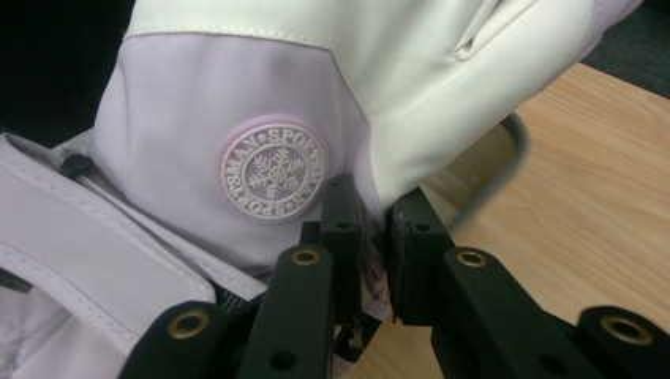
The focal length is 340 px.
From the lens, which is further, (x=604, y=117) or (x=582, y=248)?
(x=604, y=117)

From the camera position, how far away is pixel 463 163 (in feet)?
0.91

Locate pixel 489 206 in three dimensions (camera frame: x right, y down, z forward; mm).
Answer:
(126, 13, 277)

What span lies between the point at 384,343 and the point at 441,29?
207 millimetres

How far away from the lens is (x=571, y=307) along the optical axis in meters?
0.23

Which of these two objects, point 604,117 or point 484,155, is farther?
point 604,117

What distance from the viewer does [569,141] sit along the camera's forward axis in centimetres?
30.3

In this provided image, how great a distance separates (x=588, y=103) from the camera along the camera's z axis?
1.061ft

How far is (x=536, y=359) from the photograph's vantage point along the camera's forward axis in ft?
0.15

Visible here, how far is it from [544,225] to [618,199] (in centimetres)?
6.5

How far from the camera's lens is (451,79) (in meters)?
0.08

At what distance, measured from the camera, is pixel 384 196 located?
0.303 feet

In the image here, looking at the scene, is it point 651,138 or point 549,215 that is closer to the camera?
point 549,215

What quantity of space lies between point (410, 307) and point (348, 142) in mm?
45

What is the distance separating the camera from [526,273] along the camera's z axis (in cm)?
24.6

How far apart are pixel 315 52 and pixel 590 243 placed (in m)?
0.27

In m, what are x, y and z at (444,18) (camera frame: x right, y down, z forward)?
(0.026, -0.041, 0.080)

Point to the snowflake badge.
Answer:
[274, 171]
